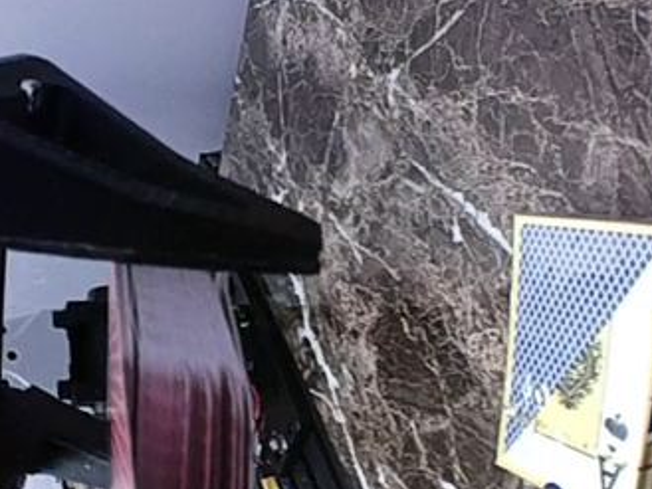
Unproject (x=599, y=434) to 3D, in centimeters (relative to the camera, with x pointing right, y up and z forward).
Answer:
(8.4, -5.6, 19.0)

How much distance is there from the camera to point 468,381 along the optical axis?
0.928 ft

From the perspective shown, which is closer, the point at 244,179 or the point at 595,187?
the point at 595,187

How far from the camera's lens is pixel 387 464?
34.3 centimetres

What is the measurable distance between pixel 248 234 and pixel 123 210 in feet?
0.069

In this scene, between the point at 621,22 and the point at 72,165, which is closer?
the point at 72,165

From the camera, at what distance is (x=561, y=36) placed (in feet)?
0.738

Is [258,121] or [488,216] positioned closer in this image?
[488,216]

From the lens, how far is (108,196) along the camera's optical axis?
0.099 m

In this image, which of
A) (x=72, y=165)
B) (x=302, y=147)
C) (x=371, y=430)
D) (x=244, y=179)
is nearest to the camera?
(x=72, y=165)

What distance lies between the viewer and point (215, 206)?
0.368 ft

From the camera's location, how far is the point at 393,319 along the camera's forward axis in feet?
1.112

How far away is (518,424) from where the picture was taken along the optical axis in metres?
0.224

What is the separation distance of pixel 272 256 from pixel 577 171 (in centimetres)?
14.9

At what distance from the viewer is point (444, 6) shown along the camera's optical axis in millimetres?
286

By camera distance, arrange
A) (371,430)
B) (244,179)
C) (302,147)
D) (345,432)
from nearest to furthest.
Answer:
1. (371,430)
2. (345,432)
3. (302,147)
4. (244,179)

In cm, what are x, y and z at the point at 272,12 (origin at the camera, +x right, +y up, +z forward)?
(-3.5, 16.5, 46.3)

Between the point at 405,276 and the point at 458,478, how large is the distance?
9.9 centimetres

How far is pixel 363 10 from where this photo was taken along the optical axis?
351 mm

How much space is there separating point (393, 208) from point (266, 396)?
198 mm

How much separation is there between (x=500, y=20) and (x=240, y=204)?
0.593ft

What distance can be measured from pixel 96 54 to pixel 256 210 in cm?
48.3

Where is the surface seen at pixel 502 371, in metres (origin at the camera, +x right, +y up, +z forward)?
(0.071, -0.050, 0.262)
